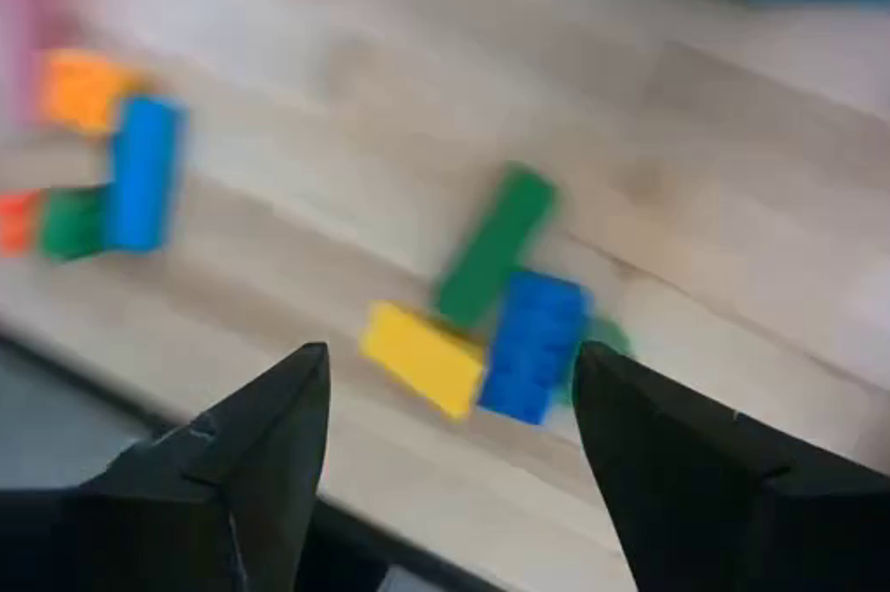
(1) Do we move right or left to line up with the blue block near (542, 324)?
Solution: right
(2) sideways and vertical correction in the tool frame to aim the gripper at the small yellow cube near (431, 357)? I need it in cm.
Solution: 0.1 cm to the left, 7.0 cm down
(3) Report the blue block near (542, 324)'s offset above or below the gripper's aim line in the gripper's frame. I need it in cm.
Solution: 4.9 cm down
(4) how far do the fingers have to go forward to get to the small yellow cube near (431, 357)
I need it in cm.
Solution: 13.2 cm
